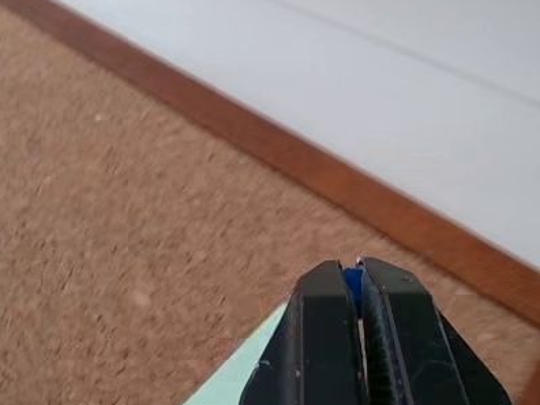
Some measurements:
the blue pushpin at x=352, y=278 depth (from camera)	8.9 centimeters.
depth to the spot at pixel x=407, y=385	6.2 centimeters.
sensor-to-spot at pixel x=119, y=389 distance	16.5 centimeters.
